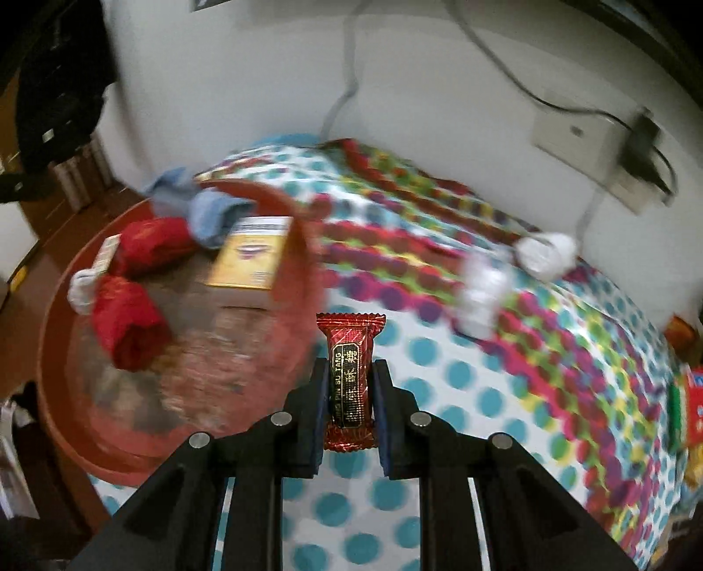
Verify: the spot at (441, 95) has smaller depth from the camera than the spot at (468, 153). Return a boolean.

True

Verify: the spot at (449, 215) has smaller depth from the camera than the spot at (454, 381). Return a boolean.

False

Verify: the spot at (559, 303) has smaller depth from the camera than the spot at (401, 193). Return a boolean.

True

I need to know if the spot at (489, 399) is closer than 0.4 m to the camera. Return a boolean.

True

